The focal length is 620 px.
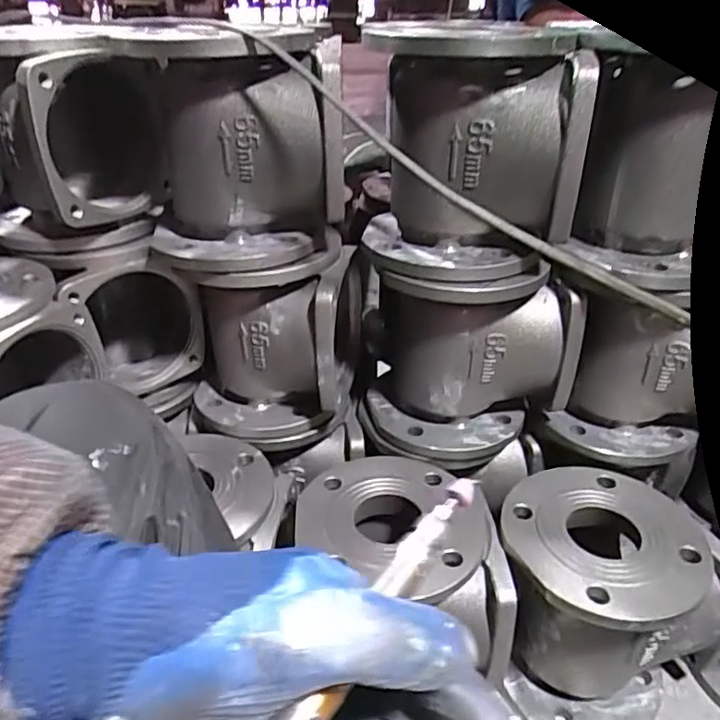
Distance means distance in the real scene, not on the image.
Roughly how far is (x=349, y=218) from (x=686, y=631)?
1.827 feet

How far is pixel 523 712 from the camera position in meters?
0.60

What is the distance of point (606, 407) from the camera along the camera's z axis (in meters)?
0.64

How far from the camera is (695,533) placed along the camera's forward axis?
53.7 cm

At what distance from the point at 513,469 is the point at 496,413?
0.08 meters

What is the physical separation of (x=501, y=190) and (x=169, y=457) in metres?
0.36

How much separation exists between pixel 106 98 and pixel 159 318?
0.47 meters

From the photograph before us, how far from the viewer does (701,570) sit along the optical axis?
523 millimetres

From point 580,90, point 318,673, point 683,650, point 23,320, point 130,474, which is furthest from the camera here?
point 683,650

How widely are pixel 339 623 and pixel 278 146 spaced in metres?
0.45

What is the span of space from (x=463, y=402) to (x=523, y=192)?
0.23 meters

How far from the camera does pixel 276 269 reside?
0.58 metres

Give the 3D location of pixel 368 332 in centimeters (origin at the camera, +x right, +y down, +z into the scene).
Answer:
(1.3, -3.9, 87.9)

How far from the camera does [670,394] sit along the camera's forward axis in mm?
613

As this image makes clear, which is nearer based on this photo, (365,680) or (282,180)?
(365,680)

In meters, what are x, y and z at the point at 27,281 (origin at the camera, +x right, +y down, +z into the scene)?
(-0.311, -0.074, 0.576)

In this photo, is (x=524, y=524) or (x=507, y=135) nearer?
(x=507, y=135)

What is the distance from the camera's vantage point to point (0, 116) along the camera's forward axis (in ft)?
1.91

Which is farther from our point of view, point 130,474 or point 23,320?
point 23,320

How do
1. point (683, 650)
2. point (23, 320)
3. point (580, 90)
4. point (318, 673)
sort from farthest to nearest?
point (683, 650), point (23, 320), point (580, 90), point (318, 673)

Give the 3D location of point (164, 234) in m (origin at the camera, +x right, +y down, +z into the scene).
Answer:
(-0.199, -0.127, 0.627)

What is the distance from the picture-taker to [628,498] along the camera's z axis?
23.17 inches

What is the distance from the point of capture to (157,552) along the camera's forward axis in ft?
0.71
